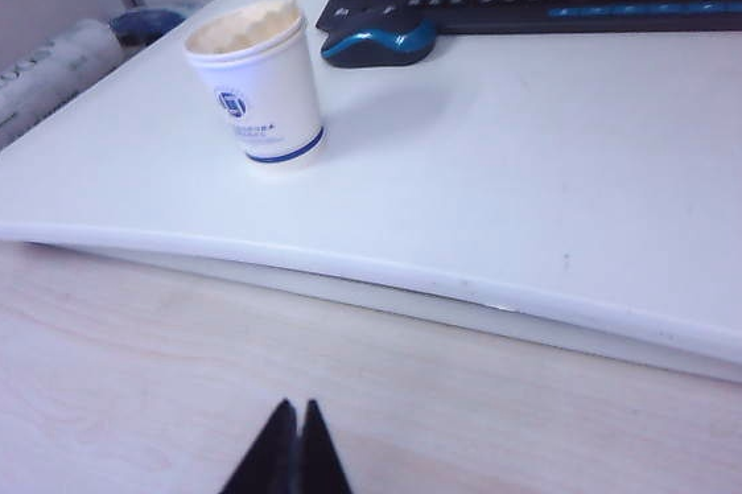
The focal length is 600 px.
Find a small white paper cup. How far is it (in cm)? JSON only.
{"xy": [255, 87], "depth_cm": 34.5}
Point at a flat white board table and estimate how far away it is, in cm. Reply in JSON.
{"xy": [563, 192], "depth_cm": 31.8}
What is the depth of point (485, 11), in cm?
47.8
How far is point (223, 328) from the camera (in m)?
0.38
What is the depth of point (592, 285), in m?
0.27
